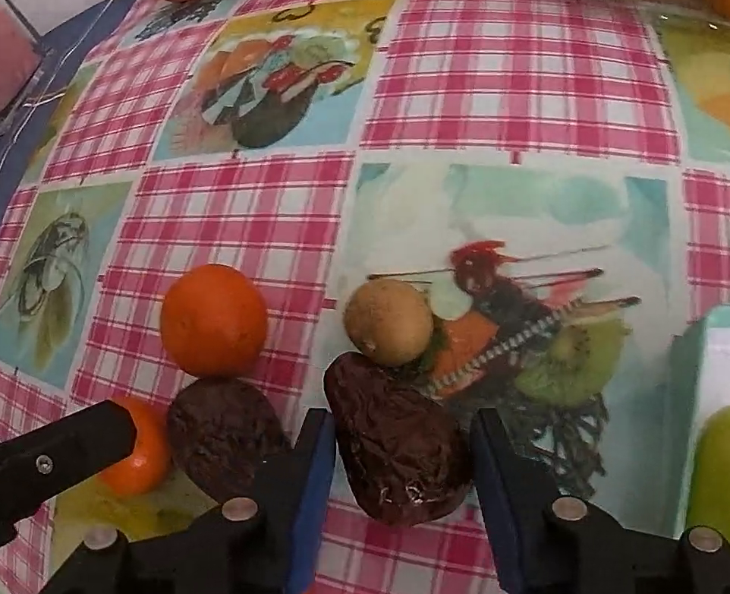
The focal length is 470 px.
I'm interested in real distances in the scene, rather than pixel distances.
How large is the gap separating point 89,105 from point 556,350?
0.337 meters

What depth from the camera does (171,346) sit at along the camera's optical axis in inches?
5.71

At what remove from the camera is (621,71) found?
0.507 feet

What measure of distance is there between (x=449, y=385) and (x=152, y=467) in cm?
10.5

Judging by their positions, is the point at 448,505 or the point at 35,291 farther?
the point at 35,291

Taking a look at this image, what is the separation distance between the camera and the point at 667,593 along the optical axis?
2.22 inches

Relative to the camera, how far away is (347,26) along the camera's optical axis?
0.702 feet

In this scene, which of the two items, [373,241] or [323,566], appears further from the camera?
[373,241]

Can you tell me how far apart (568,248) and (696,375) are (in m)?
0.063

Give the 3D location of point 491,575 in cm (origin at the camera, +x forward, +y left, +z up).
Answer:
(11.5, -3.6, -8.1)

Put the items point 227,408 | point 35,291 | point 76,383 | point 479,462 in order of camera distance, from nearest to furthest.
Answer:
point 479,462
point 227,408
point 76,383
point 35,291

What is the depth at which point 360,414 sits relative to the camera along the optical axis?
11.8 cm

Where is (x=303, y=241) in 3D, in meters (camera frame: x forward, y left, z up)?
(0.174, 0.023, 0.021)

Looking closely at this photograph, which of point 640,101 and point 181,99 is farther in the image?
point 181,99

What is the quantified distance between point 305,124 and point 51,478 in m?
0.166

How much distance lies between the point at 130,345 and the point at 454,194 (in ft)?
0.486

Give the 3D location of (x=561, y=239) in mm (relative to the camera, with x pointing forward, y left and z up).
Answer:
(142, -64, 19)

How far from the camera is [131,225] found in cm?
21.2

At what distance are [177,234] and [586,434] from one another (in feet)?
0.596

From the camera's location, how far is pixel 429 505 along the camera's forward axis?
0.348ft

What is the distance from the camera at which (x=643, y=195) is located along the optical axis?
0.136 metres

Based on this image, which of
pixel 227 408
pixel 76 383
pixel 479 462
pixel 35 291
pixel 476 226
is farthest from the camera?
pixel 35 291

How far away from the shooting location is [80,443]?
0.114 meters
